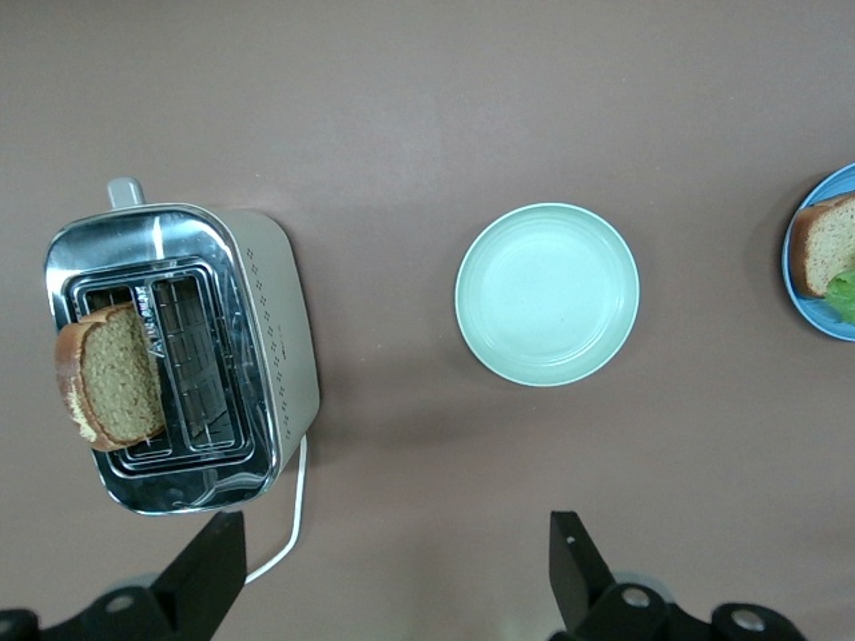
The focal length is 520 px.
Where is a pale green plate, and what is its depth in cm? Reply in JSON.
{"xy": [548, 279], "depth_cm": 57.1}
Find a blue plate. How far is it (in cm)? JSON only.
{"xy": [820, 314], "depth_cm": 56.7}
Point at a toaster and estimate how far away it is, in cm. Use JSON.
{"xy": [209, 277], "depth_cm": 39.3}
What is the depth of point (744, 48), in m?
0.53
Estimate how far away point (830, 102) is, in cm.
54.4
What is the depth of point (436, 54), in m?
0.53
